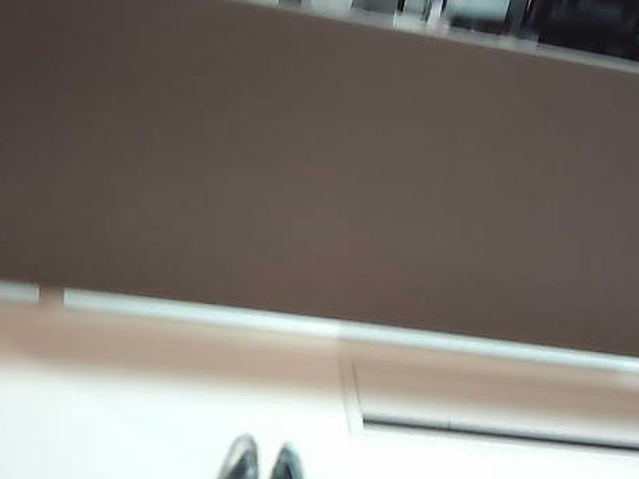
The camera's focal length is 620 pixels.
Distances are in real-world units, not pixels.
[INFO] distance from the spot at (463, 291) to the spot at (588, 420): 178 millimeters
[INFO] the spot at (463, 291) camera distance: 663 millimeters
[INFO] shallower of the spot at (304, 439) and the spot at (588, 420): the spot at (304, 439)
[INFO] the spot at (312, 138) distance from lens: 567 millimeters
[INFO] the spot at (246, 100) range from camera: 547 millimeters
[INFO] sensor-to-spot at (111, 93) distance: 540 millimeters
